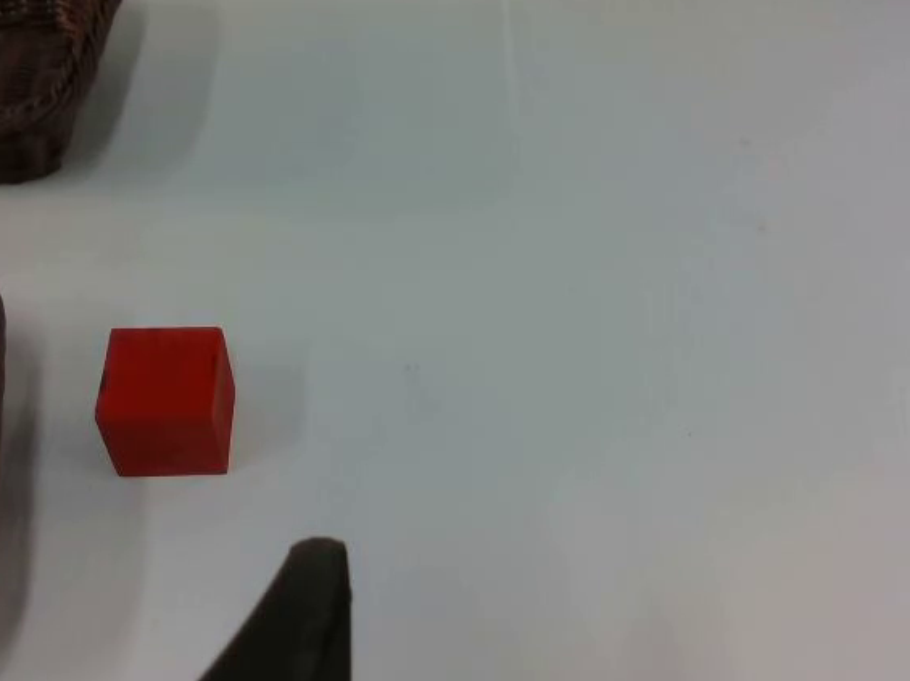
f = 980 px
Width-wise, the red cube comes in at 6 centimeters.
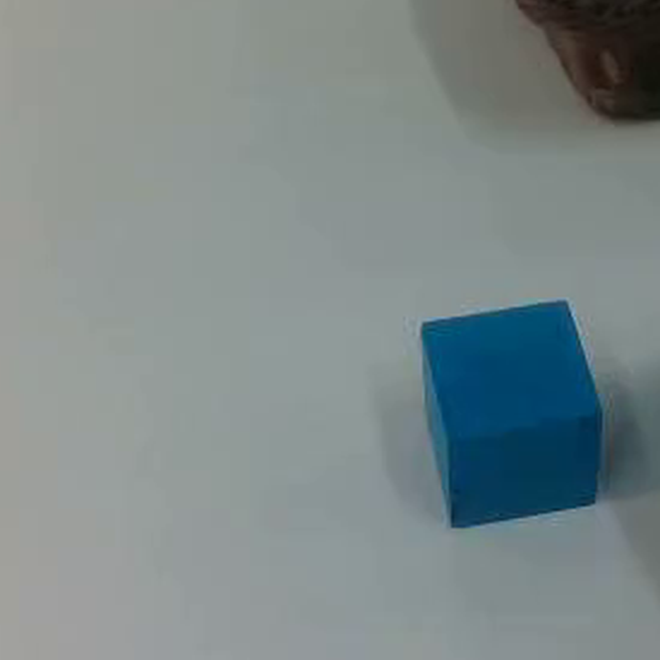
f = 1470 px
Width-wise, the blue cube comes in at 5 centimeters.
